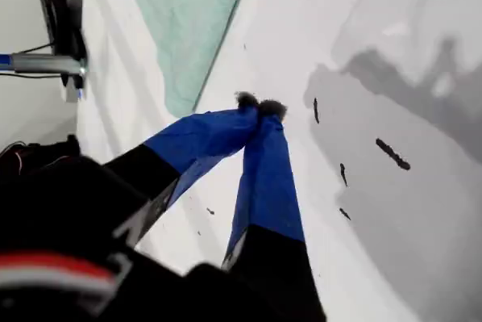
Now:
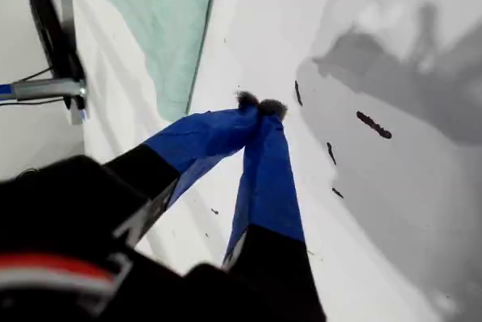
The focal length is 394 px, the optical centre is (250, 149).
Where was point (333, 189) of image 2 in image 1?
[340, 209]
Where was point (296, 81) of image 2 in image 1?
[315, 99]
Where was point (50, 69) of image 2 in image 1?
[51, 44]
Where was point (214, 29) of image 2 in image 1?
[235, 33]
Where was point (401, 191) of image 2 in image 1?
[412, 222]
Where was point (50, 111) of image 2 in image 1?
[45, 86]
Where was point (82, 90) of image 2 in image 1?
[82, 70]
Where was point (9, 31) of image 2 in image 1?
[12, 1]
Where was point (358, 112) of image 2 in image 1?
[377, 139]
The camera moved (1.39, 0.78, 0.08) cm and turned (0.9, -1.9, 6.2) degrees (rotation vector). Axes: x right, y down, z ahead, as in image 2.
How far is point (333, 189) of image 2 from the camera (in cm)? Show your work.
Same point in image 1: (340, 209)
Lens distortion: small
Without the rotation = (340, 209) rotated by (-0.9, 1.9, -6.2) degrees = (360, 205)
Disparity in x = 360 − 333 = 27 px
Pixels from centre = 360 − 250 = 110 px
Depth = (focal length × move right − pixels from centre × move ahead) ÷ disparity = (394 × 1.39 − 110 × 0.08) ÷ 27 = (547.66 − 8.8) ÷ 27 = 538.86 ÷ 27 = 20.0 cm
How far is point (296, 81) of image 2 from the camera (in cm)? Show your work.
Same point in image 1: (315, 99)
Lens distortion: small
Without the rotation = (315, 99) rotated by (-0.9, 1.9, -6.2) degrees = (323, 98)
Disparity in x = 323 − 296 = 27 px
Pixels from centre = 323 − 250 = 73 px
Depth = (focal length × move right − pixels from centre × move ahead) ÷ disparity = (394 × 1.39 − 73 × 0.08) ÷ 27 = (547.66 − 5.84) ÷ 27 = 541.82 ÷ 27 = 20.1 cm
